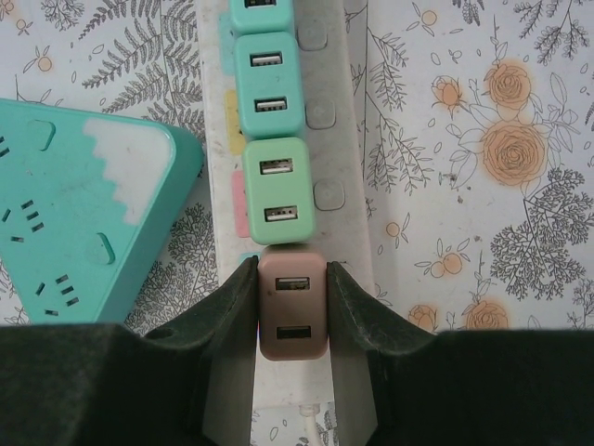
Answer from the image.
Prompt: checking depth order, pixel 317,327 or the power strip near 350,140 nearer the camera?
Response: pixel 317,327

Prompt: Camera-to-brownish-pink plug near 292,305 range?
Response: 5 inches

Prompt: So how far away from us is pixel 515,310 in this picture?
Response: 9 inches

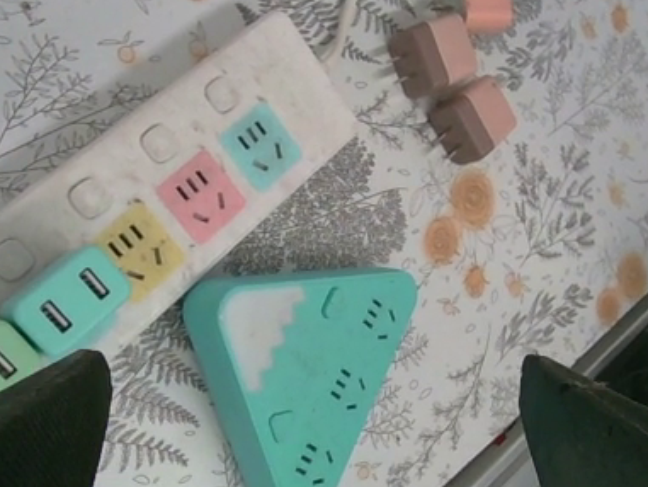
Prompt: checking depth order, pixel 575,43 or pixel 75,370 nearer the camera?
Response: pixel 75,370

Prompt: Camera-to-pixel 261,438 range?
Response: 12 inches

Prompt: So how far away from us is pixel 388,172 in this picture?
Response: 16 inches

